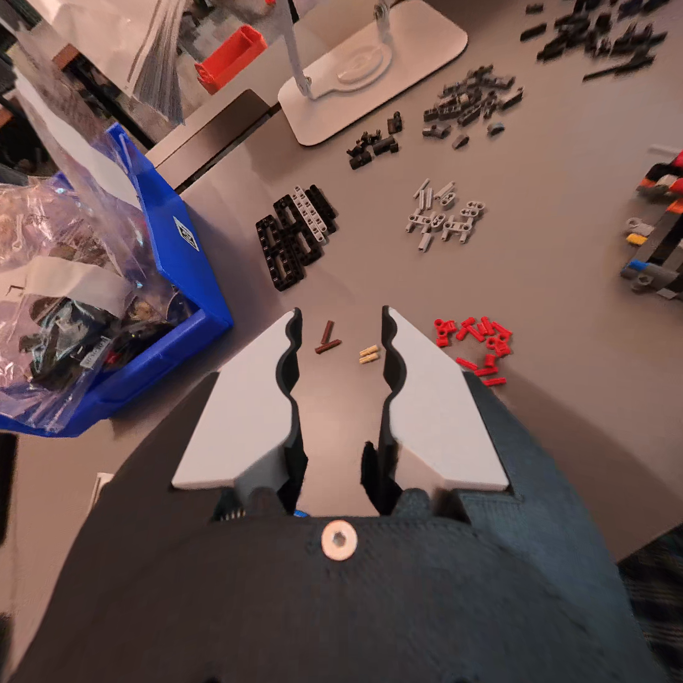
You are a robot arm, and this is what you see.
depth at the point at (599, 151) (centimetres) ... 24
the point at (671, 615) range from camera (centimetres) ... 17
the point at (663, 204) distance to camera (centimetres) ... 21
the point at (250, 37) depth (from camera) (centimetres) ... 173
